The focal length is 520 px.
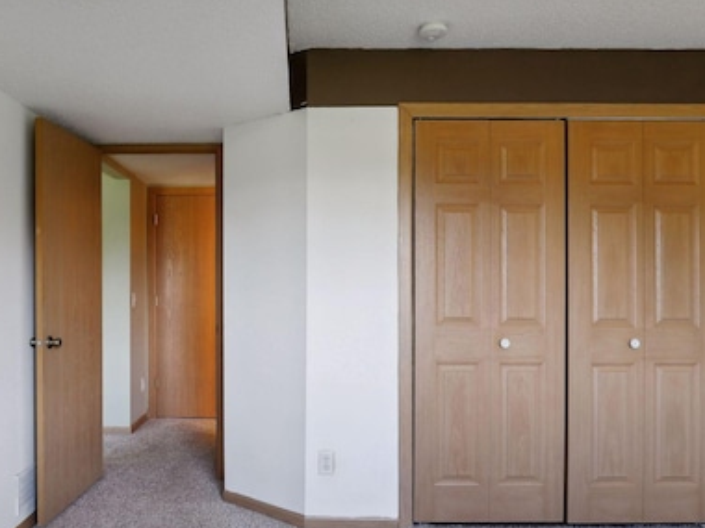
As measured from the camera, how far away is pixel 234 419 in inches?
109

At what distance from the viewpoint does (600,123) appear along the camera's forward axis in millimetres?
2684

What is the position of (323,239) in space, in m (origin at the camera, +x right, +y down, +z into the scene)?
(-0.15, -0.11, 2.54)

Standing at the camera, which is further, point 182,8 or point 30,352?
point 30,352

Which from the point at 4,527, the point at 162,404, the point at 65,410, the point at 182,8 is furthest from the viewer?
the point at 162,404

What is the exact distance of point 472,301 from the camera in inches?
102

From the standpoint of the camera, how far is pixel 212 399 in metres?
4.55

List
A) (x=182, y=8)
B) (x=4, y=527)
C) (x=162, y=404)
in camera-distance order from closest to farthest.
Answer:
1. (x=182, y=8)
2. (x=4, y=527)
3. (x=162, y=404)

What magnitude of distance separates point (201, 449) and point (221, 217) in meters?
1.75

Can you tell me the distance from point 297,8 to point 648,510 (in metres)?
2.81

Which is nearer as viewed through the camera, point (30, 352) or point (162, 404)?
point (30, 352)

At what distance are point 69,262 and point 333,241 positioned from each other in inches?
55.8

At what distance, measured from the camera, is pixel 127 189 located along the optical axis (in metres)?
4.13

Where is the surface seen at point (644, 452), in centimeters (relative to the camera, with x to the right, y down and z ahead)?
(139, 92, 264)

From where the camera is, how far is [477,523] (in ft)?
8.42

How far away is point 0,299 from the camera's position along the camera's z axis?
2198 mm

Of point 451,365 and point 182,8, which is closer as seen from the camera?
point 182,8

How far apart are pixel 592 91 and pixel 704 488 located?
6.51 feet

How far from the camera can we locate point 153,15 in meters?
1.67

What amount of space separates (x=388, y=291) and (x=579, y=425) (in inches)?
44.2

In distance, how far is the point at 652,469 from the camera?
2.64m

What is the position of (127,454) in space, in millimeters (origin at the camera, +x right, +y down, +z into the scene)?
(-1580, 1337, 3444)

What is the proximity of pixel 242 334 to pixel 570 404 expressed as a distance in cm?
168
